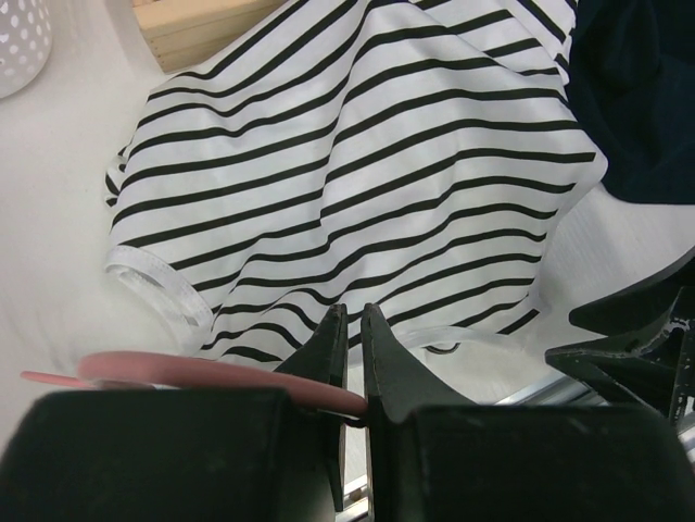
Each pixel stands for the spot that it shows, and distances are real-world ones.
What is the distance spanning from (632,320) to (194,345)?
0.936ft

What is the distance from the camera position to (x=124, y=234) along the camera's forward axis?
259 millimetres

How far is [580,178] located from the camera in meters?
0.245

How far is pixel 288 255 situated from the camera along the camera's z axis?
0.877 ft

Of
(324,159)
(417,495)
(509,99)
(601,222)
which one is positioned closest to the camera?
(417,495)

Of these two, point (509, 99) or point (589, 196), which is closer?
point (509, 99)

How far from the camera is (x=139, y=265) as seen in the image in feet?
0.850

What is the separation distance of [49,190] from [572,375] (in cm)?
37.2

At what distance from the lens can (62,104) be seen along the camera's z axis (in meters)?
0.297

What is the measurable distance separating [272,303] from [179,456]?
0.235m

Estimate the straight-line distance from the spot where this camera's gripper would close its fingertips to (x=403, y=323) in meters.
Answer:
0.121

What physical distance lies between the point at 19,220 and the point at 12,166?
3.8 centimetres

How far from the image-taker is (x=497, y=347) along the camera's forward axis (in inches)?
12.05

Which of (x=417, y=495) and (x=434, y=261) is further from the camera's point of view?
(x=434, y=261)

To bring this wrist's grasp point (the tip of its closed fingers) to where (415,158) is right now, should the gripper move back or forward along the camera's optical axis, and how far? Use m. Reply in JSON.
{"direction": "forward", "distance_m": 0.093}

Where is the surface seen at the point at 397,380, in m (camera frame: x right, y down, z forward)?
(0.009, 0.023, 0.083)

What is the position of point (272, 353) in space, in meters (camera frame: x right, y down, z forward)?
(-0.049, 0.056, 0.257)

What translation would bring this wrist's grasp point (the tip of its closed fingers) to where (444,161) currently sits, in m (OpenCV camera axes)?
(0.052, -0.077, 0.095)

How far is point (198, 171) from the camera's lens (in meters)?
0.264

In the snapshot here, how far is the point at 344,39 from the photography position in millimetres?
246

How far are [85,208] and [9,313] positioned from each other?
83mm

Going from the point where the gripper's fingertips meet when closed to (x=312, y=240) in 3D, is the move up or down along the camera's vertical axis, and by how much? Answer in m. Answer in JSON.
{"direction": "up", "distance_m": 0.032}

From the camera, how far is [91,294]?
0.284 m

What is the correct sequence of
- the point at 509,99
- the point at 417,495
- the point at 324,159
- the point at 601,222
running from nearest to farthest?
the point at 417,495 → the point at 509,99 → the point at 324,159 → the point at 601,222

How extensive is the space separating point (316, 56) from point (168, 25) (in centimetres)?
9.7

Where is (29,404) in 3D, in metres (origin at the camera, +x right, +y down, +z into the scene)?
(-0.209, 0.092, 0.271)

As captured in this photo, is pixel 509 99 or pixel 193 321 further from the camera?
pixel 193 321
